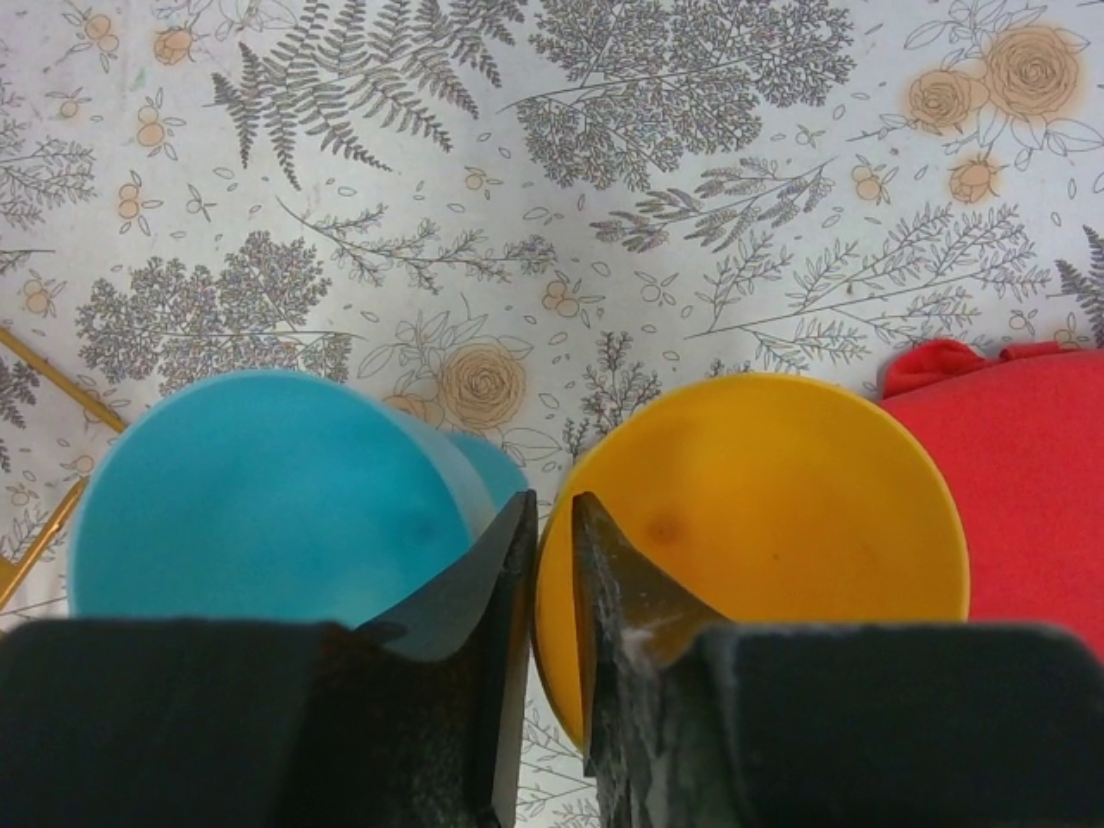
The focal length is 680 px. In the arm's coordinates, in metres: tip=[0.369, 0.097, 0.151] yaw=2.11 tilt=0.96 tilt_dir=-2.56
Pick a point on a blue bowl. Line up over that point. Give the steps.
Blue bowl: pixel (273, 495)
Where the gripper would land: (579, 494)
Offset right in the picture ≈ -0.082 m
Offset up in the picture ≈ 0.001 m
Picture right, in the arm's axes = (cos(yaw), sin(yaw)) = (cos(2.11), sin(2.11)) = (-0.513, 0.858)
Picture up, in the arm's axes = (-sin(yaw), cos(yaw)) = (-0.858, -0.513)
Move = offset right * picture right + offset up * picture up = -0.082 * (-0.513, 0.858) + 0.001 * (-0.858, -0.513) = (0.041, -0.071) m
New position = tip + move = (0.369, 0.097) + (0.041, -0.071) = (0.410, 0.026) m
Distance to move = sqrt(0.041^2 + (-0.071)^2) = 0.082 m
Already lined up (within 0.02 m)? 0.082 >= 0.02, so no
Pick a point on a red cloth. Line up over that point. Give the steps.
Red cloth: pixel (1009, 430)
Where the gripper would land: (579, 494)
Offset right in the picture ≈ 0.170 m
Offset up in the picture ≈ 0.025 m
Picture right, in the arm's axes = (cos(yaw), sin(yaw)) = (cos(2.11), sin(2.11)) = (-0.513, 0.858)
Picture up, in the arm's axes = (-sin(yaw), cos(yaw)) = (-0.858, -0.513)
Move = offset right * picture right + offset up * picture up = 0.170 * (-0.513, 0.858) + 0.025 * (-0.858, -0.513) = (-0.109, 0.133) m
New position = tip + move = (0.369, 0.097) + (-0.109, 0.133) = (0.260, 0.230) m
Distance to move = sqrt((-0.109)^2 + 0.133^2) = 0.172 m
Already lined up (within 0.02 m)? 0.172 >= 0.02, so no
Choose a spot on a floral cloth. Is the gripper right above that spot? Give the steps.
Floral cloth: pixel (514, 219)
Where the gripper would land: (579, 494)
Offset right in the picture ≈ -0.028 m
Offset up in the picture ≈ 0.122 m
Picture right, in the arm's axes = (cos(yaw), sin(yaw)) = (cos(2.11), sin(2.11)) = (-0.513, 0.858)
Picture up, in the arm's axes = (-sin(yaw), cos(yaw)) = (-0.858, -0.513)
Move = offset right * picture right + offset up * picture up = -0.028 * (-0.513, 0.858) + 0.122 * (-0.858, -0.513) = (-0.090, -0.087) m
New position = tip + move = (0.369, 0.097) + (-0.090, -0.087) = (0.279, 0.010) m
Distance to move = sqrt((-0.090)^2 + (-0.087)^2) = 0.125 m
Lined up (within 0.02 m)? 0.125 >= 0.02, so no
